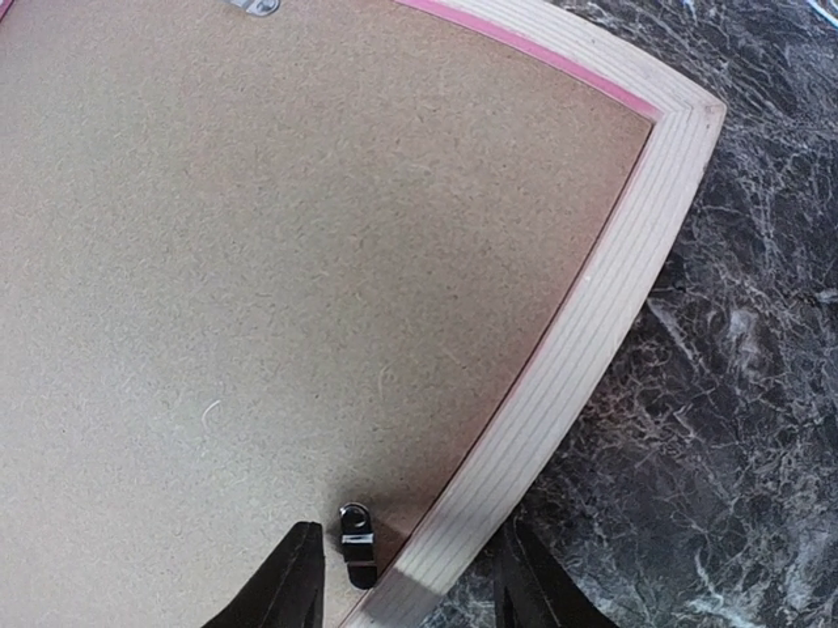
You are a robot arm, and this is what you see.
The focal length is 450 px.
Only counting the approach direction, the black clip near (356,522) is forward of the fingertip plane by 0.007 m.
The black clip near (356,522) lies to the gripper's left.
